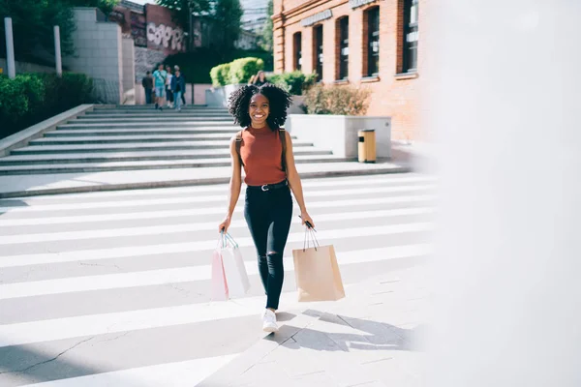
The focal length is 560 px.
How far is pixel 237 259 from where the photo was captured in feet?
13.3

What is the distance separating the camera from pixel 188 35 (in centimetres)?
5184

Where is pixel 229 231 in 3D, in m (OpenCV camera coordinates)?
(-0.85, 0.53, 7.68)

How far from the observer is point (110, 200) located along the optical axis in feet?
33.5

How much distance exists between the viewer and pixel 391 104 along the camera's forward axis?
19953mm

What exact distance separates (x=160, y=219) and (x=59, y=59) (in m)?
17.9

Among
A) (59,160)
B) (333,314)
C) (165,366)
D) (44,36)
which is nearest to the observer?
(165,366)

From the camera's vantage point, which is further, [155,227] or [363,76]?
[363,76]

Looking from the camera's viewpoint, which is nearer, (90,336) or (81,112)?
(90,336)

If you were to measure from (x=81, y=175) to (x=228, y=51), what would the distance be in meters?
41.6

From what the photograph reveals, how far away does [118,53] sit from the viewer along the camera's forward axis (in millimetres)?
27188

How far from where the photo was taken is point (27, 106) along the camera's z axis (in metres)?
17.4

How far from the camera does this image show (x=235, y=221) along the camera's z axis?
8.36 meters

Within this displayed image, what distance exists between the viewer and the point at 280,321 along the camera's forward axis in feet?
13.9

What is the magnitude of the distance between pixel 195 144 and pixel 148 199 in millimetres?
6735

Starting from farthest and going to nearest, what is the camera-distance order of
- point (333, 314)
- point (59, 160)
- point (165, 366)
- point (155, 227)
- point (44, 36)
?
1. point (44, 36)
2. point (59, 160)
3. point (155, 227)
4. point (333, 314)
5. point (165, 366)

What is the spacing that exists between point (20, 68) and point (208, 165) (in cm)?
1277

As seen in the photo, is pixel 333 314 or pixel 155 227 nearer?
pixel 333 314

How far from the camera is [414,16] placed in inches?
749

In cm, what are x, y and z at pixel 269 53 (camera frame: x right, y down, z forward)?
(-202, -1357, 5406)

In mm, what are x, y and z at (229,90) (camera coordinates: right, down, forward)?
(-2718, -4632, 25031)

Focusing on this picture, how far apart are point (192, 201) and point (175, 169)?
4331 mm

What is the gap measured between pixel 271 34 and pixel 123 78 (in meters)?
30.7
